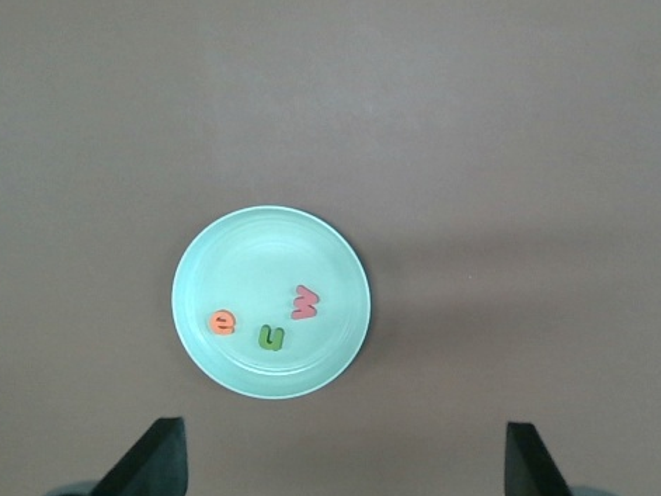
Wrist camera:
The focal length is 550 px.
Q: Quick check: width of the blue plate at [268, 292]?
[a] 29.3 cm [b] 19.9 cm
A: b
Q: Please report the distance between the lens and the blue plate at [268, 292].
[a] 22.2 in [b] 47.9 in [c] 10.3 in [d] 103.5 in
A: a
